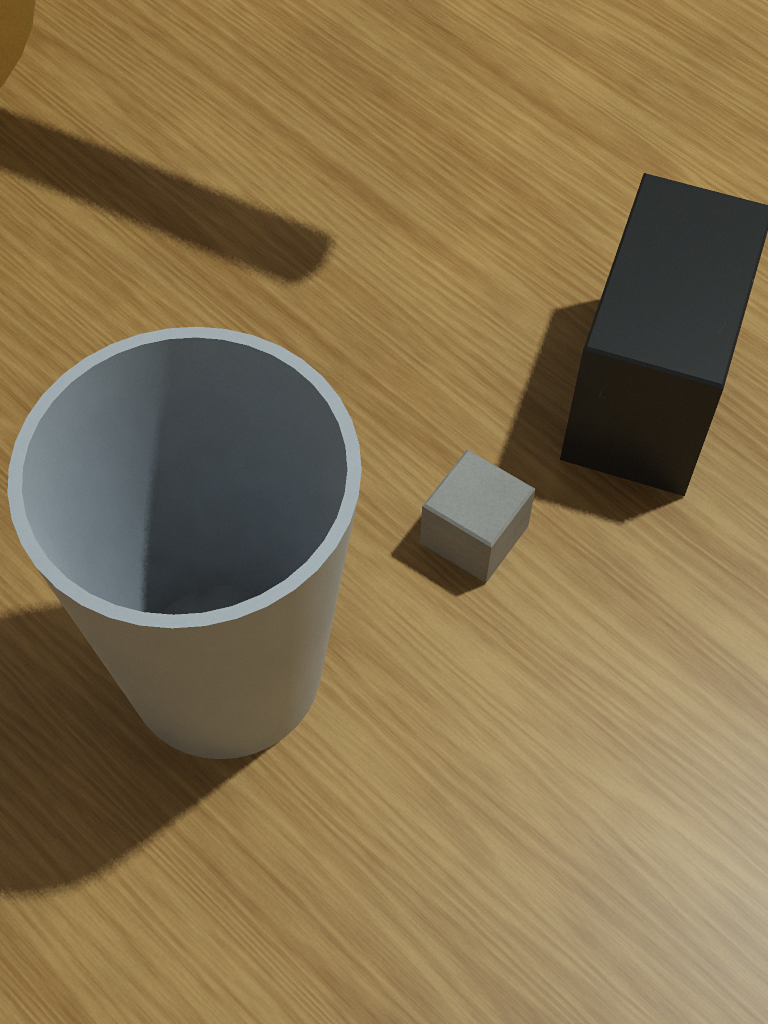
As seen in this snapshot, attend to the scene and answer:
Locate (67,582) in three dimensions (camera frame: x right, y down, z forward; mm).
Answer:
(-64, 14, 305)

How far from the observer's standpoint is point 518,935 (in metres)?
0.373

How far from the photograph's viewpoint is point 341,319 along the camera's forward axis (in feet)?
1.535

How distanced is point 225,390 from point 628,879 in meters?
0.160

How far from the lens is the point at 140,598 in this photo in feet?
1.308

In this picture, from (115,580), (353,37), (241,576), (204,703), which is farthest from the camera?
(353,37)

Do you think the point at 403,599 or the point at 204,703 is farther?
the point at 403,599

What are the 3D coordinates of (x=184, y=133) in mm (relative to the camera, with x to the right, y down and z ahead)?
(-67, -128, 506)

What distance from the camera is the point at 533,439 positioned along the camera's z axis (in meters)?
0.446

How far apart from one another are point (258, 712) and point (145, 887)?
0.056m

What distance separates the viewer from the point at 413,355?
0.461m

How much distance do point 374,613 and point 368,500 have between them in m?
0.036

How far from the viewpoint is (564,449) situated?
0.436 m

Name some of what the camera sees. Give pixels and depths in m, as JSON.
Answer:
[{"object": "cup", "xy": [194, 526], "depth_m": 0.392}]

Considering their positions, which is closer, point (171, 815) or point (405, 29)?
point (171, 815)

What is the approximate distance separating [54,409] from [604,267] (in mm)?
215

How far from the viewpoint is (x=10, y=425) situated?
447 millimetres

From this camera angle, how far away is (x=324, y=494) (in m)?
0.351
